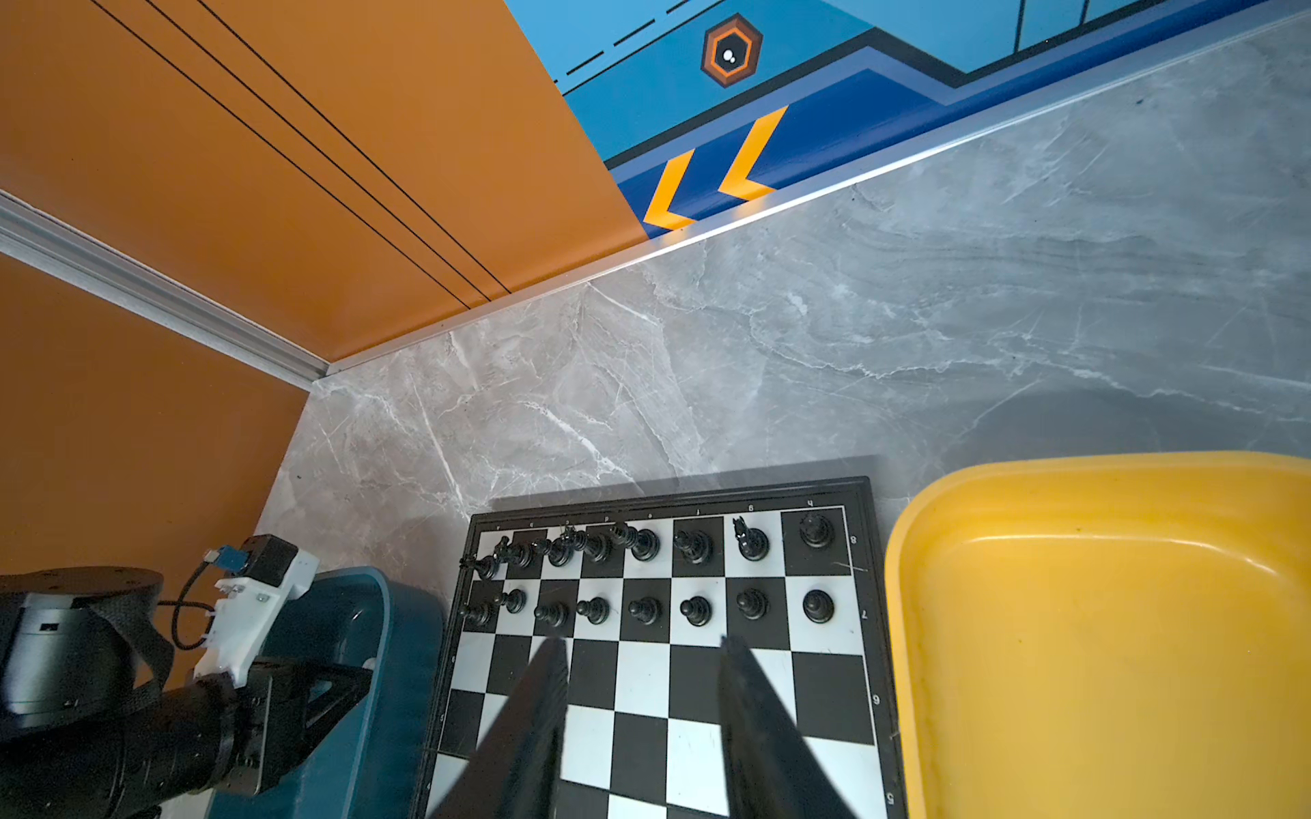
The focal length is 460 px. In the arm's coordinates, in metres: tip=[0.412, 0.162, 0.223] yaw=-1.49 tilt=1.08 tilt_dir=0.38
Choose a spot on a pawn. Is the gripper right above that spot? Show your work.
Pawn: pixel (694, 607)
Where the gripper would land: (812, 674)
Gap right in the image ≈ -0.057 m
Gap up in the image ≈ 0.032 m
Image right, in the arm's axes = (cos(yaw), sin(yaw)) = (cos(-1.49), sin(-1.49)) = (0.081, -0.997)
Image up, in the arm's axes = (-sin(yaw), cos(yaw)) = (0.997, 0.081)
Move = gap right × image right + gap up × image up = -0.057 × (0.081, -0.997) + 0.032 × (0.997, 0.081) = (0.027, 0.059) m
Target = tip + move = (0.412, 0.162) + (0.027, 0.059) = (0.439, 0.221) m
Length of the move = √(0.027² + 0.059²) = 0.065 m
Lined up (within 0.02 m)? 0.065 ≥ 0.02, so no
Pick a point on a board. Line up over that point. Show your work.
Board: pixel (644, 757)
Where the gripper would land: (812, 674)
Gap right in the image ≈ -0.099 m
Gap up in the image ≈ -0.036 m
Image right, in the arm's axes = (cos(yaw), sin(yaw)) = (cos(-1.49), sin(-1.49)) = (0.081, -0.997)
Image up, in the arm's axes = (-sin(yaw), cos(yaw)) = (0.997, 0.081)
Move = gap right × image right + gap up × image up = -0.099 × (0.081, -0.997) + (-0.036) × (0.997, 0.081) = (-0.044, 0.096) m
Target = tip + move = (0.412, 0.162) + (-0.044, 0.096) = (0.368, 0.258) m
Length of the move = √((-0.044)² + 0.096²) = 0.106 m
Already lined up (within 0.02 m)? 0.106 ≥ 0.02, so no
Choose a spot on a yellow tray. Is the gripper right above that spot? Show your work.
Yellow tray: pixel (1099, 590)
Where the gripper would land: (812, 674)
Gap right in the image ≈ 0.130 m
Gap up in the image ≈ 0.029 m
Image right, in the arm's axes = (cos(yaw), sin(yaw)) = (cos(-1.49), sin(-1.49)) = (0.081, -0.997)
Image up, in the arm's axes = (-sin(yaw), cos(yaw)) = (0.997, 0.081)
Move = gap right × image right + gap up × image up = 0.130 × (0.081, -0.997) + 0.029 × (0.997, 0.081) = (0.039, -0.127) m
Target = tip + move = (0.412, 0.162) + (0.039, -0.127) = (0.451, 0.035) m
Length of the move = √(0.039² + (-0.127)²) = 0.133 m
Lined up (within 0.02 m)? 0.133 ≥ 0.02, so no
